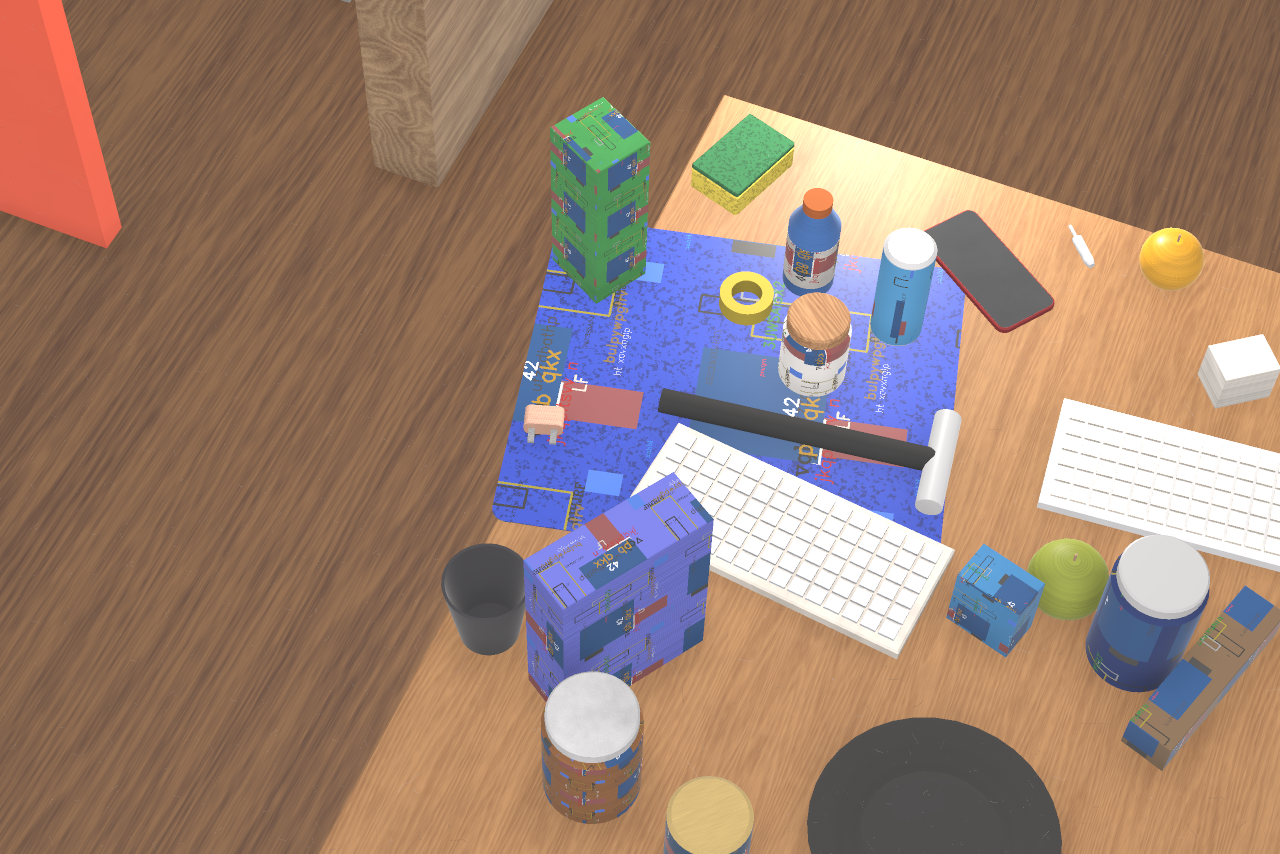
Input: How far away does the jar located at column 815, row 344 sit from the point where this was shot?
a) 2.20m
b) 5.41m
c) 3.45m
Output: a
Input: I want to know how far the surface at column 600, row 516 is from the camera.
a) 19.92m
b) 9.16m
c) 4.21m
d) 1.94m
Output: d
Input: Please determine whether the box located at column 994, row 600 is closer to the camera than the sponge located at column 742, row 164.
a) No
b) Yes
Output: b
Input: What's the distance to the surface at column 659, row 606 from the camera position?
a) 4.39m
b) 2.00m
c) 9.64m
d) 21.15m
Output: b
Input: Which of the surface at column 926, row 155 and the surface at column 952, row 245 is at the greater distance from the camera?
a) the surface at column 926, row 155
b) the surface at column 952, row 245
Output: a
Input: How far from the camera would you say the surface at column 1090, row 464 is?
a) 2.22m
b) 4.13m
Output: a
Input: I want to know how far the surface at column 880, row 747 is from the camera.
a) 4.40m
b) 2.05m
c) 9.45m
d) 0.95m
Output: b
